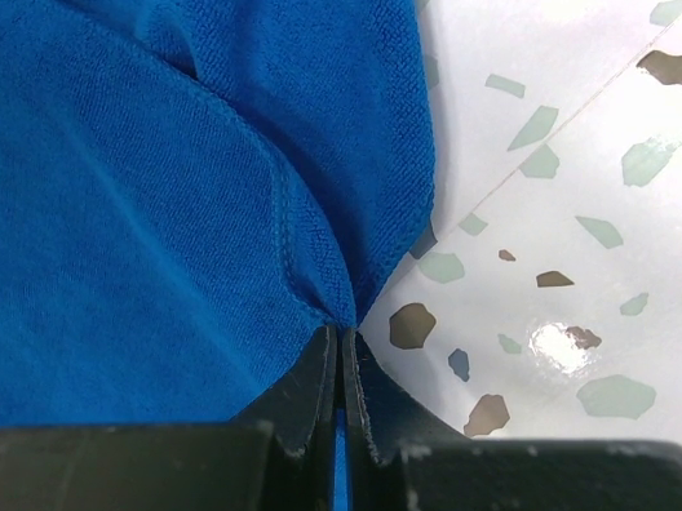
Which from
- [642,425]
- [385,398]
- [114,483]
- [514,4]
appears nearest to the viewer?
[114,483]

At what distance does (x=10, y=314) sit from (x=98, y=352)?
49mm

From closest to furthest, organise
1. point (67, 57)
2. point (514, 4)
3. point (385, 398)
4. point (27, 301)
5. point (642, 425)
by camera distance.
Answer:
point (385, 398) → point (514, 4) → point (642, 425) → point (67, 57) → point (27, 301)

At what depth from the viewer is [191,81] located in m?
0.156

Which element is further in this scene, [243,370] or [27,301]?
[27,301]

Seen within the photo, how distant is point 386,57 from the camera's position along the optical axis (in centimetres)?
13.8

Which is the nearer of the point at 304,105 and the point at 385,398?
the point at 385,398

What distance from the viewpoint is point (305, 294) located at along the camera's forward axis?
16.0 centimetres

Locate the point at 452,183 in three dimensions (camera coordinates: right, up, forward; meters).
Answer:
(0.033, 0.021, 0.150)

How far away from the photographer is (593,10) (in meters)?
0.125

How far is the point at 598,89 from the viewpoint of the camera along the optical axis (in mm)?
130

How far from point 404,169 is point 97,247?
5.11 inches

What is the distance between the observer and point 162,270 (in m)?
0.191

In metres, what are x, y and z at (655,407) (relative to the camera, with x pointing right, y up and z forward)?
(0.095, -0.046, 0.149)

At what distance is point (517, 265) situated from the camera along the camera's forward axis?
0.151 m

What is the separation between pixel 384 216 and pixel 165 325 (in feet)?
0.351

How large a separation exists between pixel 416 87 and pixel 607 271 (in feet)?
0.244

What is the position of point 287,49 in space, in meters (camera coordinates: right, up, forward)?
(-0.015, 0.058, 0.147)

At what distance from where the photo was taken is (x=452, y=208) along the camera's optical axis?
0.501 ft

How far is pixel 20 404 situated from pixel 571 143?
0.895 feet

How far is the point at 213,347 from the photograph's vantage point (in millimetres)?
195

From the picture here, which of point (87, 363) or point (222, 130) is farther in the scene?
point (87, 363)
